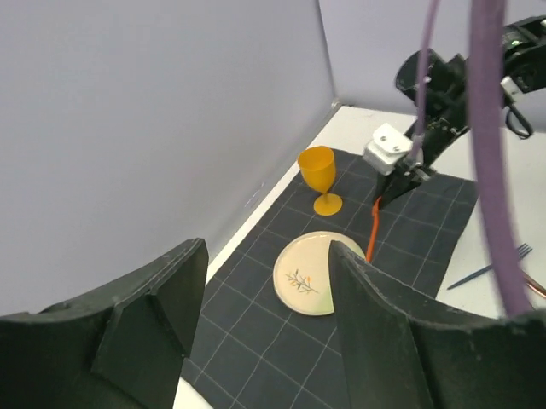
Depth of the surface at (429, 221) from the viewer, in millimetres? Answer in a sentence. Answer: In this image, the depth of the surface at (429, 221) is roughly 757 millimetres.
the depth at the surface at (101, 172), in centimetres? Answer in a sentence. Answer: In this image, the depth of the surface at (101, 172) is roughly 62.5 centimetres.
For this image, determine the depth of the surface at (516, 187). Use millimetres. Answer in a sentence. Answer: The z-distance from the camera to the surface at (516, 187) is 749 millimetres.
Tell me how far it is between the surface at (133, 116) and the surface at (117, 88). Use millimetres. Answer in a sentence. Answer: In the real scene, the surface at (133, 116) and the surface at (117, 88) are separated by 57 millimetres, point to point.
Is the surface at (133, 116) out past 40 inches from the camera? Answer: no
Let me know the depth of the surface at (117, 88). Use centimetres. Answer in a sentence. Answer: Measured from the camera, the surface at (117, 88) is 60.7 centimetres away.
